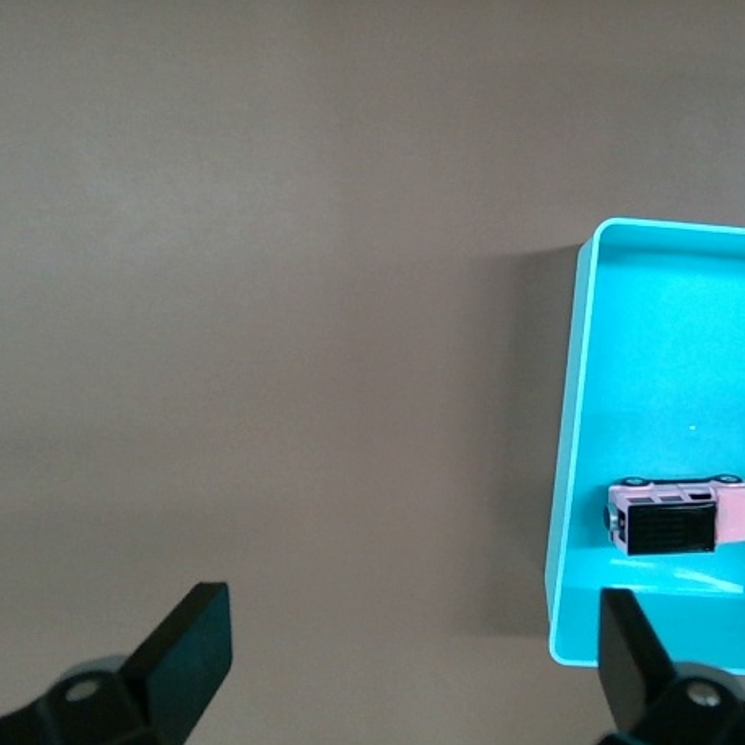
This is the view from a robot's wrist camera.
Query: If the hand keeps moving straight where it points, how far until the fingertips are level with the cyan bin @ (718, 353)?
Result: 36.9 centimeters forward.
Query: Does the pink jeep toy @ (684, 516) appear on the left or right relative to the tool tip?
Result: Right, I think.
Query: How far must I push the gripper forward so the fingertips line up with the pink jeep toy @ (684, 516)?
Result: Estimated 31.7 centimeters.
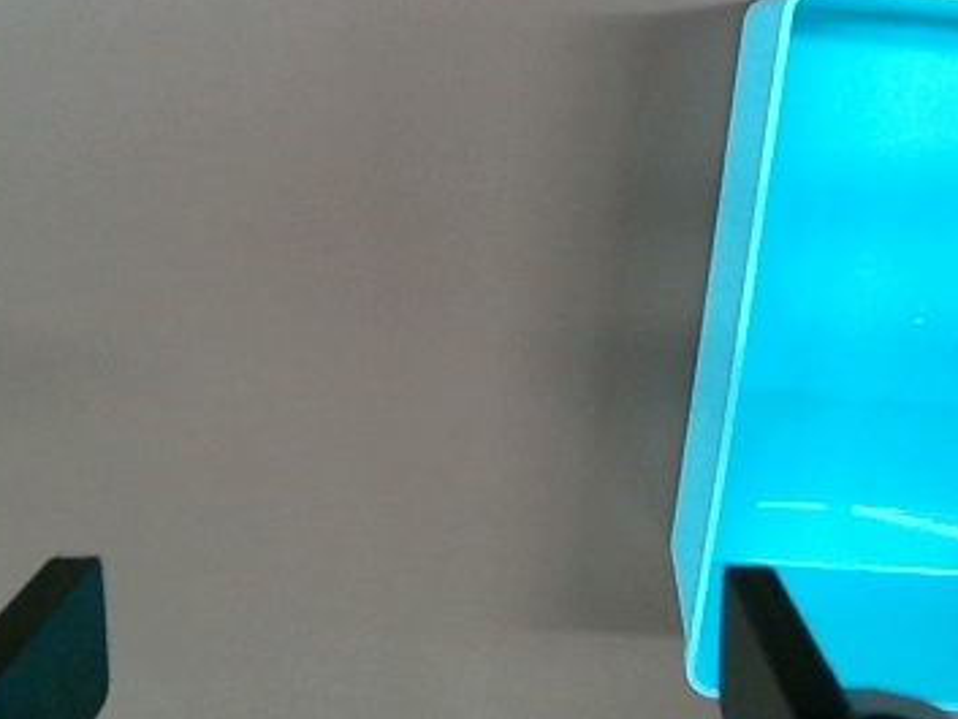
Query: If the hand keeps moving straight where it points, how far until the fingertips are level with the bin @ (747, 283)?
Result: 26.2 centimeters forward.
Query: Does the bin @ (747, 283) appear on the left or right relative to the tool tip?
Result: Right, I think.
